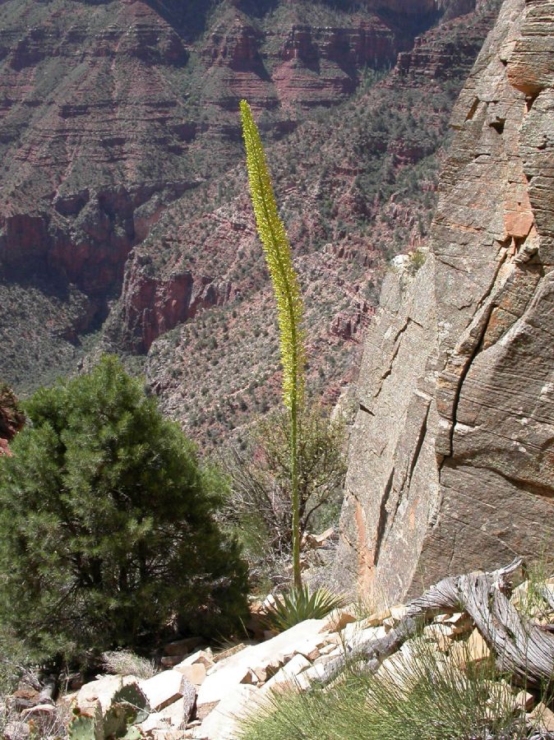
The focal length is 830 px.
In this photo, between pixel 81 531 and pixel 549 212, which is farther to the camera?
pixel 81 531

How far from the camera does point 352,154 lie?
45750 millimetres

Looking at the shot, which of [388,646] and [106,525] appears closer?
[388,646]

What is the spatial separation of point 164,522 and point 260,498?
4.34m

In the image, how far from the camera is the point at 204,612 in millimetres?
9109

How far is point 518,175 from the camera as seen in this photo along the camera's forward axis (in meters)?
5.86

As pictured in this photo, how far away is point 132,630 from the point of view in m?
8.80

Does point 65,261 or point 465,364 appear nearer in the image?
point 465,364

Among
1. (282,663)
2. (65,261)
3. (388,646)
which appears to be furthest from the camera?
(65,261)

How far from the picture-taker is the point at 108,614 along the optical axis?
873 centimetres

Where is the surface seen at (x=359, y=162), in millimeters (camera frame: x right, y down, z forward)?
(4514, -11340, 45375)

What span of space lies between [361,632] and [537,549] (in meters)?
1.37

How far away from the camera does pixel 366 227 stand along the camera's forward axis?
4191 cm

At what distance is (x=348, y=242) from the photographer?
135ft

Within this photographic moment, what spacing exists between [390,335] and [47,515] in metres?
3.93

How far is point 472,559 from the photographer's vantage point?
6.10m

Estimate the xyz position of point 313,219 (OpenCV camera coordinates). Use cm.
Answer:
(194, -796, 4406)

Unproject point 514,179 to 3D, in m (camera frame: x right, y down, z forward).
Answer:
(1.69, -1.35, 5.89)

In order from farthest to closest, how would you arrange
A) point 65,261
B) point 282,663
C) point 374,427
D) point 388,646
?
point 65,261, point 374,427, point 282,663, point 388,646

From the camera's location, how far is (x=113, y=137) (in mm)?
79500

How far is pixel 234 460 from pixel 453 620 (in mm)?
9834

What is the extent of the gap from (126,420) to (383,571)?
317 centimetres

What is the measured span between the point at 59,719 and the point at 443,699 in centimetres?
355
